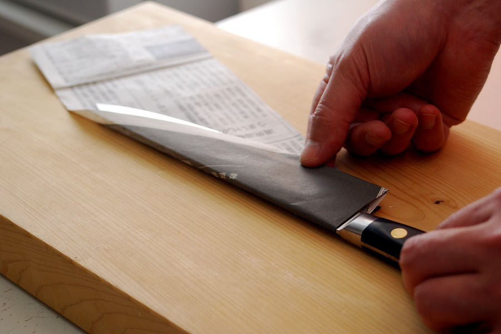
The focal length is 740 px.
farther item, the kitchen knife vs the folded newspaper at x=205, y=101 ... the folded newspaper
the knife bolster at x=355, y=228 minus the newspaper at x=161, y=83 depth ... -18cm
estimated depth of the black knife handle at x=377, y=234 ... 45cm
